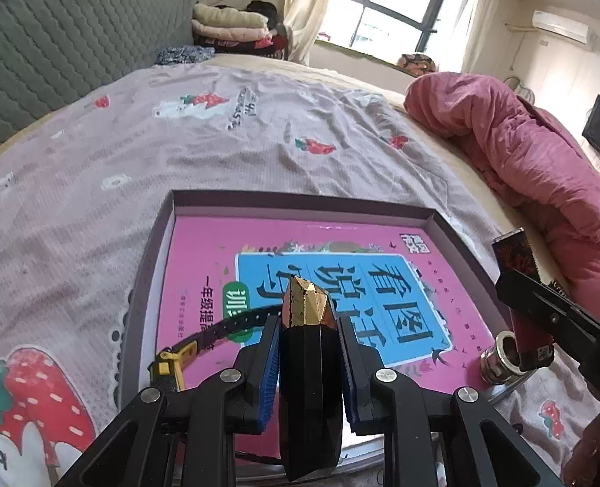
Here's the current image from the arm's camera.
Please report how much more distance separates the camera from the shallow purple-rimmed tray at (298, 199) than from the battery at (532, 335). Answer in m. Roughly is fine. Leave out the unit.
0.17
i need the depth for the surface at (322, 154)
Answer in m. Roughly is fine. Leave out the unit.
0.41
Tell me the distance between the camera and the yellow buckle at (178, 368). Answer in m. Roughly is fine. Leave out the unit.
0.11
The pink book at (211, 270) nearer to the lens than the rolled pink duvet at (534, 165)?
yes
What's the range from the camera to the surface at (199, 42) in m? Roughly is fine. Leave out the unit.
1.28
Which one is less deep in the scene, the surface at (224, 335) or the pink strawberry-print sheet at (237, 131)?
surface at (224, 335)
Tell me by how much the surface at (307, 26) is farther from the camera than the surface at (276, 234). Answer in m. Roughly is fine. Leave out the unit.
1.54
